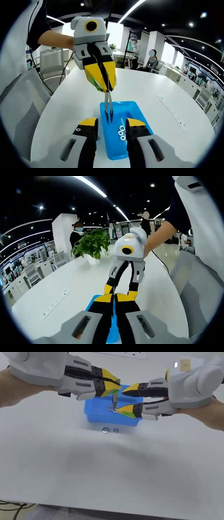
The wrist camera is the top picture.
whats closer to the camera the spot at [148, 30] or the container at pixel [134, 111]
the container at pixel [134, 111]
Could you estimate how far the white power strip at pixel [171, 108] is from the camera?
roughly 30.2 cm
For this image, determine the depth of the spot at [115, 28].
roughly 330.4 cm
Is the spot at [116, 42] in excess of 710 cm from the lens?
nope
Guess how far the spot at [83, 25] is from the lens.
roughly 10.7 cm
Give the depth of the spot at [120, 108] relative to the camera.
roughly 24.6 cm
